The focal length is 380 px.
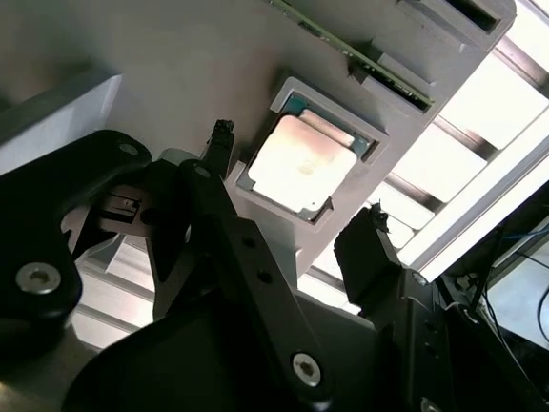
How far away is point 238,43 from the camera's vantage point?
0.17 metres

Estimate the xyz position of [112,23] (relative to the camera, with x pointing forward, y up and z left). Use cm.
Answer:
(16.7, 8.2, 7.2)

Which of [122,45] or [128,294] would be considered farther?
[128,294]

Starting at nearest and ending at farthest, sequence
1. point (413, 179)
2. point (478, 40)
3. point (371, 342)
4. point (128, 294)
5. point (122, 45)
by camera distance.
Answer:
1. point (371, 342)
2. point (478, 40)
3. point (122, 45)
4. point (413, 179)
5. point (128, 294)

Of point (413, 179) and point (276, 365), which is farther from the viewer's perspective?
point (413, 179)

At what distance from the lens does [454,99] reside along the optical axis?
190mm

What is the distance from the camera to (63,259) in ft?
0.21

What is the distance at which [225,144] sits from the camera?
0.434 ft

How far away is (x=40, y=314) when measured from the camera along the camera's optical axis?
5.5 cm

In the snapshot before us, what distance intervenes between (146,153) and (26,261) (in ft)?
0.16

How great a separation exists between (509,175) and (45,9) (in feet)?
0.81

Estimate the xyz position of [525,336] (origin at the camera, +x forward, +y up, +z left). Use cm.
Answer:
(135.0, -46.4, -89.5)

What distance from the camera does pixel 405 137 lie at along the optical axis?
194mm

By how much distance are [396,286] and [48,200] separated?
0.10m

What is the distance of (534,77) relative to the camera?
187 millimetres

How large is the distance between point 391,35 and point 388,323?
12.9 cm

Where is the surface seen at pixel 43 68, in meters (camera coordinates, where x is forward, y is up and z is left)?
(0.177, 0.066, 0.110)

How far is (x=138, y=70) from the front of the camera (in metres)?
0.18

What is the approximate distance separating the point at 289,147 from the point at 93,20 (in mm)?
104

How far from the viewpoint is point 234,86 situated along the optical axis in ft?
0.59

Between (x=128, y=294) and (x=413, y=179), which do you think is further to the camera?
(x=128, y=294)

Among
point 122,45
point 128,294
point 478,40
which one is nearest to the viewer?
point 478,40

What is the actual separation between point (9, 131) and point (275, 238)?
14.8cm
